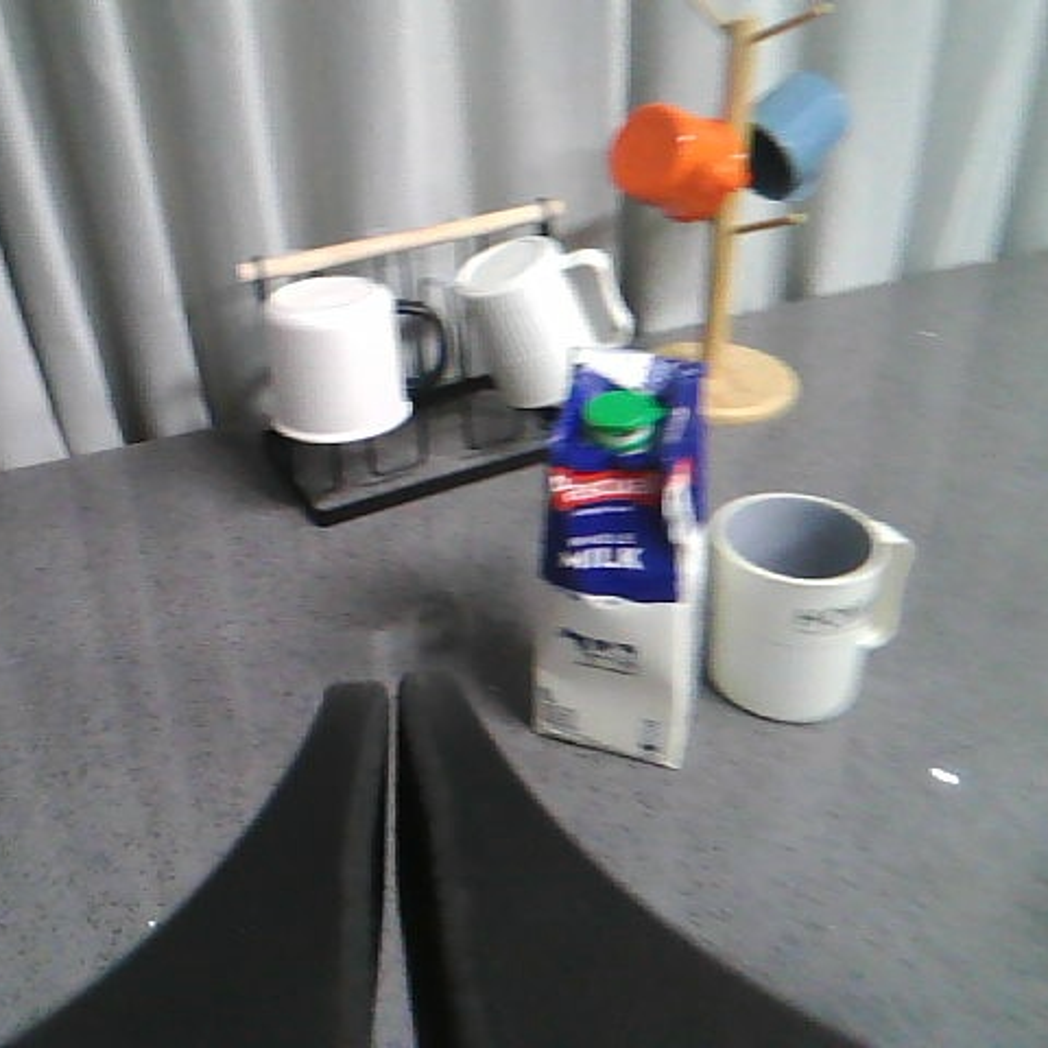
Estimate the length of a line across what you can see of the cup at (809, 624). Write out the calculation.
Physical size ≈ 12.2 cm
Edge pixels: (807, 724), (812, 497)
Apparent size = √((812 - 807)² + (724 - 497)²) = 227 px
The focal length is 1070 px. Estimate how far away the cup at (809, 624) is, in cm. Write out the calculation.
Distance from the camera = focal length × physical size / apparent size = 1070 × 12.2 / 227 = 57.5 cm
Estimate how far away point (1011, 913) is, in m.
0.47
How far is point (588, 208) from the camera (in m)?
0.90
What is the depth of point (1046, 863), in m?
0.49
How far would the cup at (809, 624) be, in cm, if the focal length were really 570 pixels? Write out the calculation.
Distance from the camera = focal length × physical size / apparent size = 570 × 12.2 / 227 = 30.6 cm
